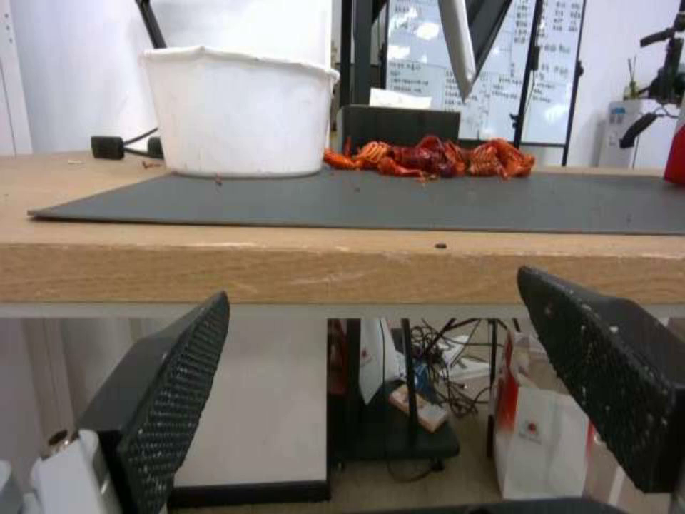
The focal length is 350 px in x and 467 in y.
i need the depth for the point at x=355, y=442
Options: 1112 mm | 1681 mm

1112 mm

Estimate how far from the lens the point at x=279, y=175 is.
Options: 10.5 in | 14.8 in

14.8 in

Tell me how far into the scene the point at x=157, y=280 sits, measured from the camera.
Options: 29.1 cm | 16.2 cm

16.2 cm

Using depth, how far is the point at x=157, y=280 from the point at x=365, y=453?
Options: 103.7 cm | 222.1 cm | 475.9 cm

103.7 cm

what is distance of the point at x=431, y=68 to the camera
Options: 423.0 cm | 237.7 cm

237.7 cm

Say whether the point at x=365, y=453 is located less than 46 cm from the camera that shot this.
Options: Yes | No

No

